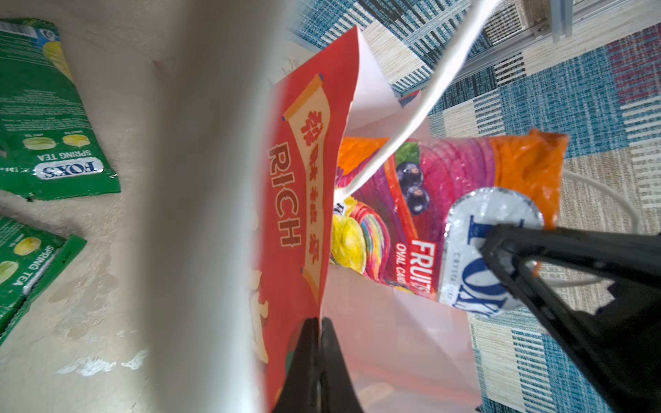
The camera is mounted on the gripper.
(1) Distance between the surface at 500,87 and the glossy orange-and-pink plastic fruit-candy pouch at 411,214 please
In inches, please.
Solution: Around 29.8 in, point to point.
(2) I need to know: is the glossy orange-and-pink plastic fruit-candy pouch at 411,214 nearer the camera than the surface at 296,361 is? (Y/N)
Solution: N
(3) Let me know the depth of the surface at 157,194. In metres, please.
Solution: That's 0.281 m.
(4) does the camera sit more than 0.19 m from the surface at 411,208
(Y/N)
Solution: N
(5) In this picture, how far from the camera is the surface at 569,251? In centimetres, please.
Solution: Around 8.9 cm.
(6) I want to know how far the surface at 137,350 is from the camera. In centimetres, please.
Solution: About 25.1 cm from the camera.
